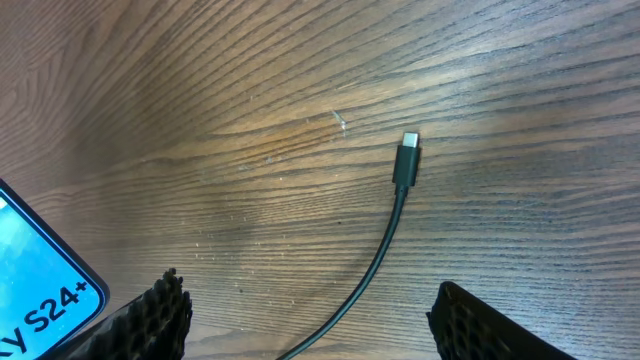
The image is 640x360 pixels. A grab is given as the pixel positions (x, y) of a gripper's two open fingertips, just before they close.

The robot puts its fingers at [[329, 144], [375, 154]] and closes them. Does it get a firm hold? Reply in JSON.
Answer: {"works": false, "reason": "misses"}

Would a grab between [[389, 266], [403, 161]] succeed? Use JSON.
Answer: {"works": false, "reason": "too_narrow"}

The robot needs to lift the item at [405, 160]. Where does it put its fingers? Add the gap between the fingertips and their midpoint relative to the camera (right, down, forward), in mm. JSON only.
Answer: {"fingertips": [[375, 204], [424, 219]], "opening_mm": 27, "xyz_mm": [44, 18, 176]}

